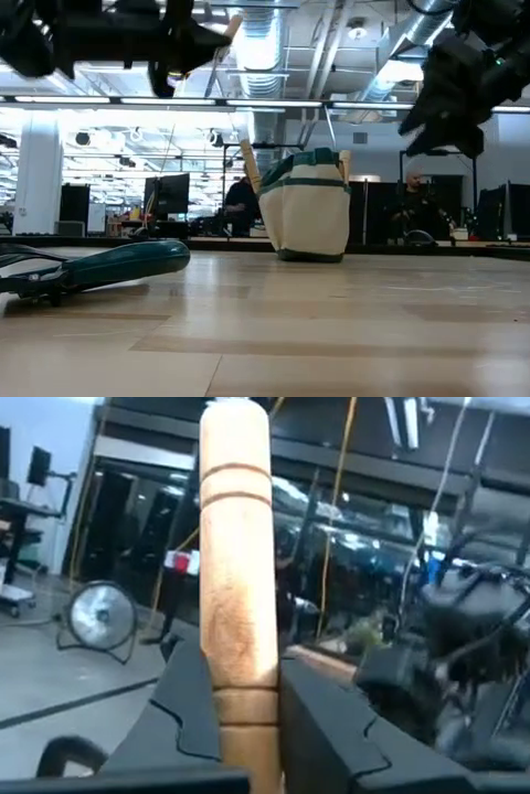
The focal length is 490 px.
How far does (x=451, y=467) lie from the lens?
4.470m

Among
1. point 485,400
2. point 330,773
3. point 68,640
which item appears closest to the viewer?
point 330,773

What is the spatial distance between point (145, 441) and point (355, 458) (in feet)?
7.396

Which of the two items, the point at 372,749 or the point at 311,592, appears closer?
the point at 372,749

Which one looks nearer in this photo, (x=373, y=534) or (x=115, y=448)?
(x=373, y=534)

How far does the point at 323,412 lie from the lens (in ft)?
15.635

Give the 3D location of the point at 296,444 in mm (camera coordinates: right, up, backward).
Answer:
(298, 1475, -4817)

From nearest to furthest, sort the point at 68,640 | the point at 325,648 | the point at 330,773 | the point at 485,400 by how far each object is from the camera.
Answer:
the point at 330,773, the point at 325,648, the point at 68,640, the point at 485,400

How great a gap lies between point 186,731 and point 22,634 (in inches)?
158.81

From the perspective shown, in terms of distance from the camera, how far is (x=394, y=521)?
180.28 inches

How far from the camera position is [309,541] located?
4.733m

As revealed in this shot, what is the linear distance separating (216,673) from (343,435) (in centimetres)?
491.7

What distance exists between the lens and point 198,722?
7.1cm

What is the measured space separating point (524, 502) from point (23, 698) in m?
4.150

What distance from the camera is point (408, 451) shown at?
4.516 meters

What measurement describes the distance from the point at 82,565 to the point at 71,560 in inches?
6.14

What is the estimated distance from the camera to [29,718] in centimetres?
242.6

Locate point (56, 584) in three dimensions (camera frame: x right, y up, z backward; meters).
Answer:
(-2.265, 0.114, -5.142)

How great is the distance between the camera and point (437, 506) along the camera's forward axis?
449.2cm

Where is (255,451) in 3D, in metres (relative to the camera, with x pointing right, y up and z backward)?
(-0.002, 0.030, -0.104)

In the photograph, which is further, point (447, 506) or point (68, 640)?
point (447, 506)

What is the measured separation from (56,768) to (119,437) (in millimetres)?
5303

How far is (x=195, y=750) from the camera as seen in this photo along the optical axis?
0.211 feet
